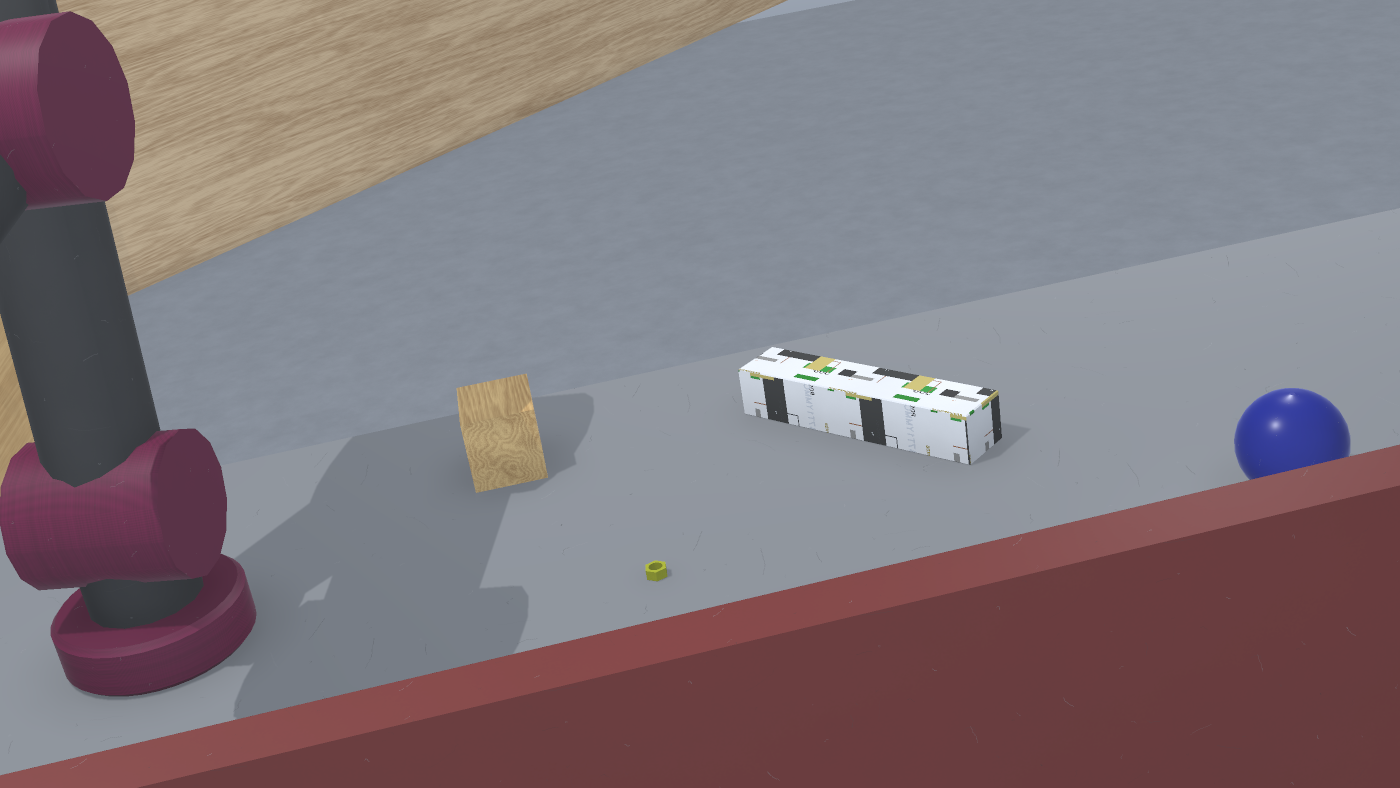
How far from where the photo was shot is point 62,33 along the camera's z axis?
2.610 feet

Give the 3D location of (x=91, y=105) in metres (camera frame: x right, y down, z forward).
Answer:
(-0.299, -0.142, 0.817)

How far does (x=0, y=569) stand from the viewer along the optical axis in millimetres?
1181

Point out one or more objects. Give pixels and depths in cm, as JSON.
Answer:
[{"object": "block", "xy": [501, 433], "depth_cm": 116.4}, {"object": "nut", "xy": [656, 570], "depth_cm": 103.4}]

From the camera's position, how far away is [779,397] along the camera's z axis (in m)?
1.197

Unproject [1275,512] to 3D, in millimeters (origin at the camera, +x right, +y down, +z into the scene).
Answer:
(156, 32, 450)

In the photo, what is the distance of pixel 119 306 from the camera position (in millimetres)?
969

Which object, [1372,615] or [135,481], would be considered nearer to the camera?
[1372,615]

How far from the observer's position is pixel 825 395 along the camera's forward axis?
1.167 metres

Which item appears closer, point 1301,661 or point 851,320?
point 1301,661

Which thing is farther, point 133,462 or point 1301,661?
point 133,462

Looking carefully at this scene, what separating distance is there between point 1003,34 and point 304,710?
15.340ft

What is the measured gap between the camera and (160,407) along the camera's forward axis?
128.39 inches

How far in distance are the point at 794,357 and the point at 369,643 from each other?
0.381 metres

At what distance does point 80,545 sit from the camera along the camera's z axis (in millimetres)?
973

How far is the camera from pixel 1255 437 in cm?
98.9

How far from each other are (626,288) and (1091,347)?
2276mm

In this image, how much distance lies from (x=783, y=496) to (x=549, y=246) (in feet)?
8.945
